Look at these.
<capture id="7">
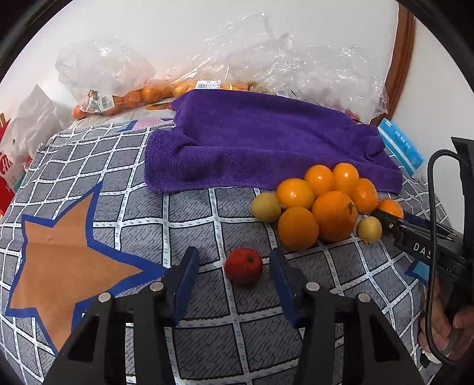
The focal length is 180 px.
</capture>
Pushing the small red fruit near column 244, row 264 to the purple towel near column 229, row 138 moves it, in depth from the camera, farther
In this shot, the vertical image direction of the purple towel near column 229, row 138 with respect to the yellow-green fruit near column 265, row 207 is up.
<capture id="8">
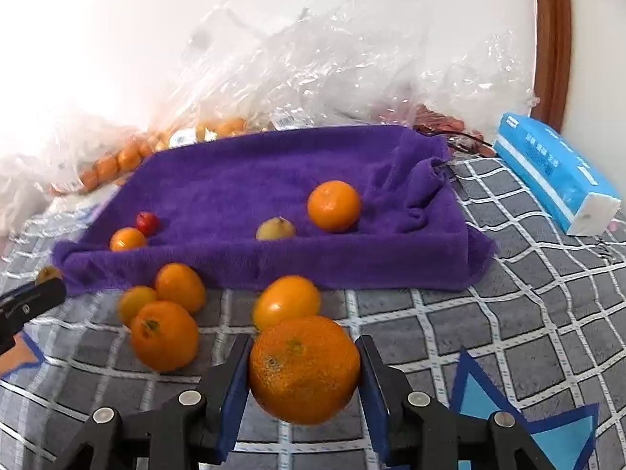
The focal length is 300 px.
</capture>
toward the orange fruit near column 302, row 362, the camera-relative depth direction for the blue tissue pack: closer
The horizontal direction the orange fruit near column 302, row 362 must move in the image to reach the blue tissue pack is right.
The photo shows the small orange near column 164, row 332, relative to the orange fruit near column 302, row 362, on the left.
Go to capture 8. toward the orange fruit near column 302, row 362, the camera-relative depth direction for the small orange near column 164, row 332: closer
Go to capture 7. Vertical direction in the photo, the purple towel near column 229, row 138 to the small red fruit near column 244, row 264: down.
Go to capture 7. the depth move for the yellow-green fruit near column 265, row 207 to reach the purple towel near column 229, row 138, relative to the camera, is farther
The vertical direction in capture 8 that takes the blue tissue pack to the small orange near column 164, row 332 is down.
